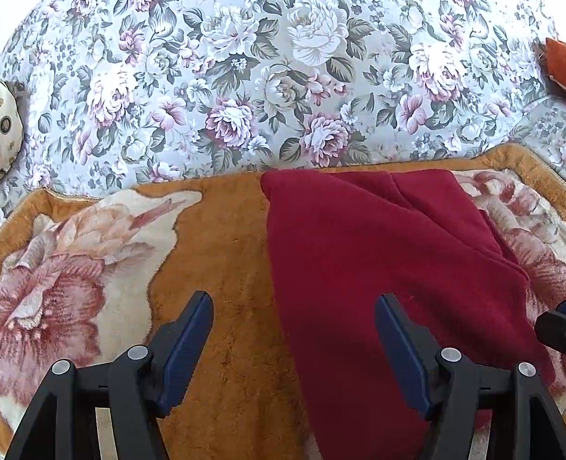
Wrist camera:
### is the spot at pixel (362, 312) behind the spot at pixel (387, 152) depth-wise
No.

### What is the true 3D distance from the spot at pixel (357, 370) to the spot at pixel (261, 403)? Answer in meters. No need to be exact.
roughly 0.08 meters

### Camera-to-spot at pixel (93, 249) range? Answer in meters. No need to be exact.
0.32 meters from the camera.

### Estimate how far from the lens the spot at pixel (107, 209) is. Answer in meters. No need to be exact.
0.40 meters, roughly.

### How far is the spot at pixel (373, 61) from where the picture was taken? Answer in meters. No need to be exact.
0.40 meters or so.

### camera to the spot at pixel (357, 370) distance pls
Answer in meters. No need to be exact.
Close to 0.14 meters.

